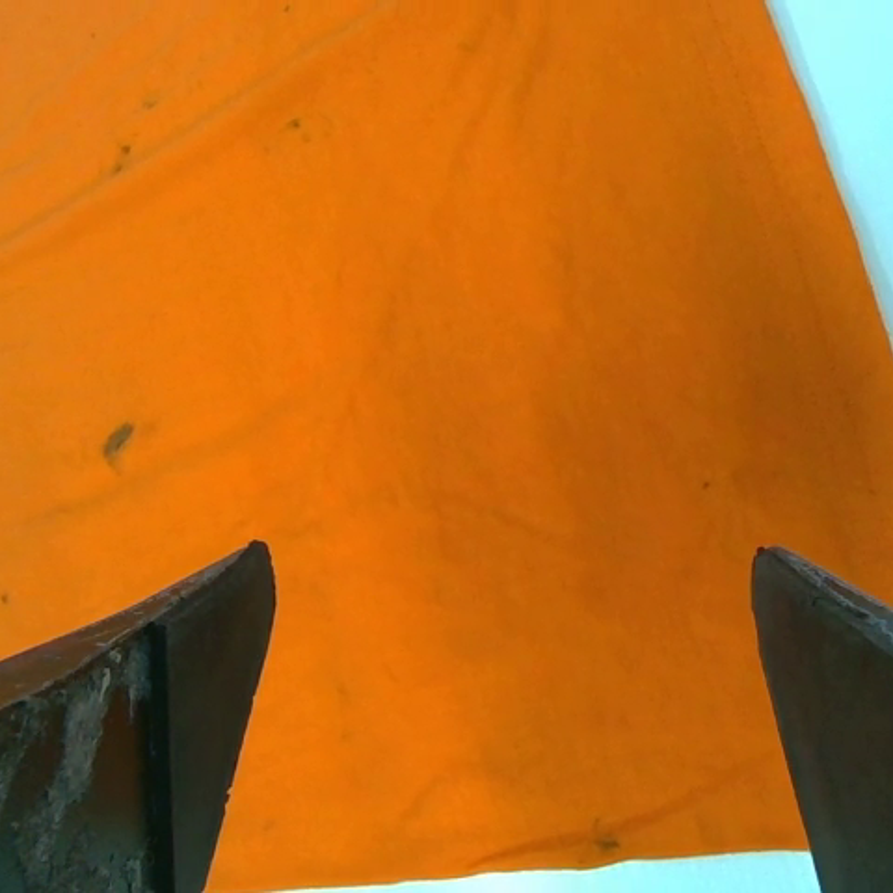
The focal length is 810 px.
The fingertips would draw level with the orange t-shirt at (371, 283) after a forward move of 135 millimetres.
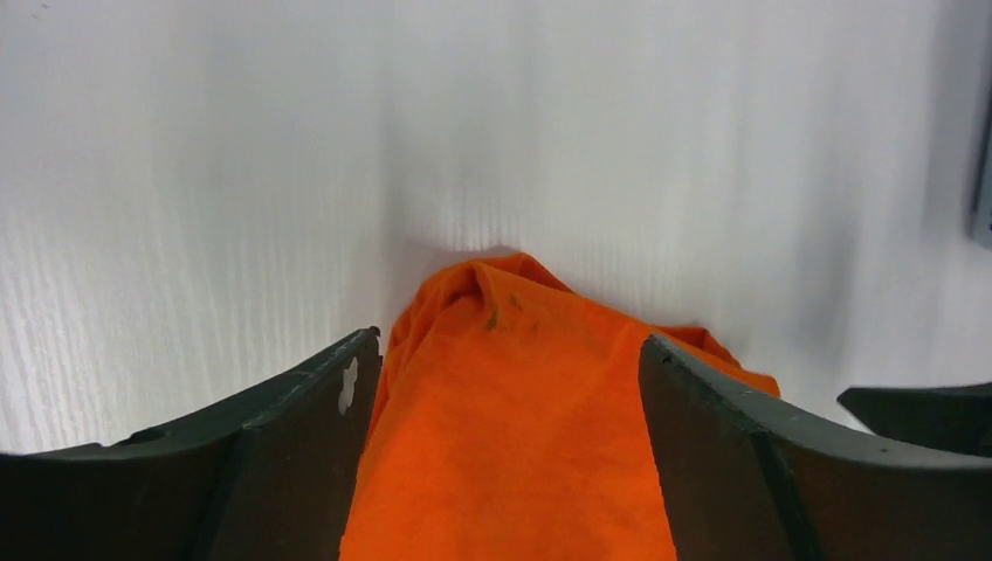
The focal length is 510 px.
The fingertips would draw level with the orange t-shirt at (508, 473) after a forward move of 10 millimetres.
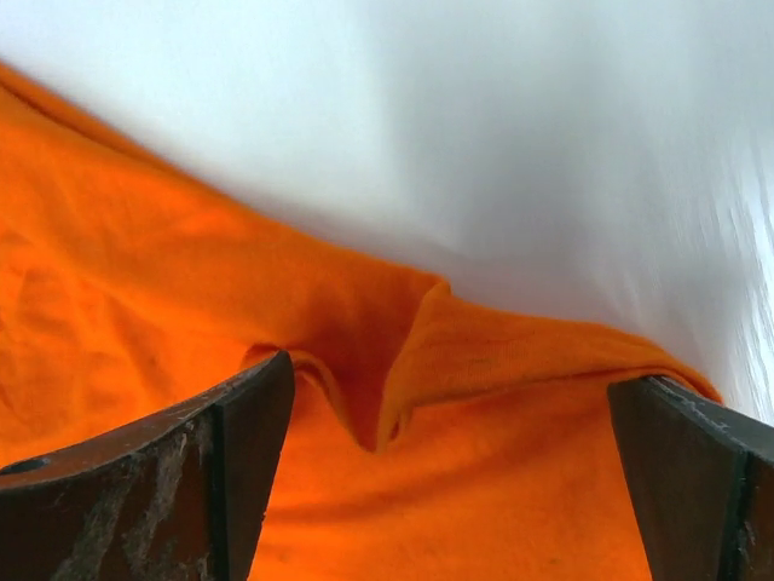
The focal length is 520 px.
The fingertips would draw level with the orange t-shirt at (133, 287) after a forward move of 30 millimetres.
